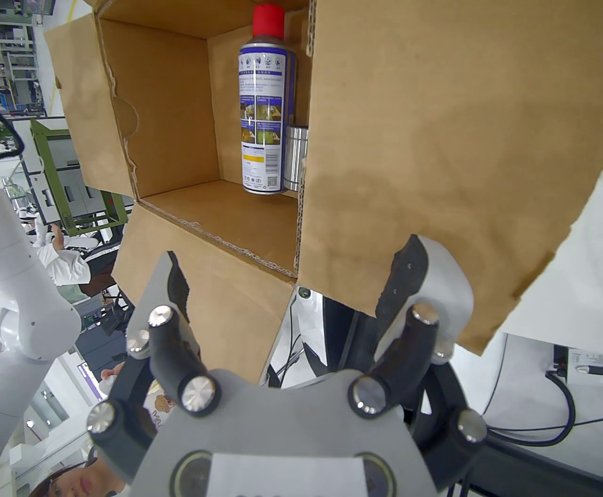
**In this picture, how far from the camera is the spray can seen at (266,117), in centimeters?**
24

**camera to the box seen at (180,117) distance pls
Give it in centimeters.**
34

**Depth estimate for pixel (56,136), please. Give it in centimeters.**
129

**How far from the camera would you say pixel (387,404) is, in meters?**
0.05

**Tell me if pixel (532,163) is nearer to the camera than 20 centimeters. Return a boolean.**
true

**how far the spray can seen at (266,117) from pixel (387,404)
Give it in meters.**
0.26

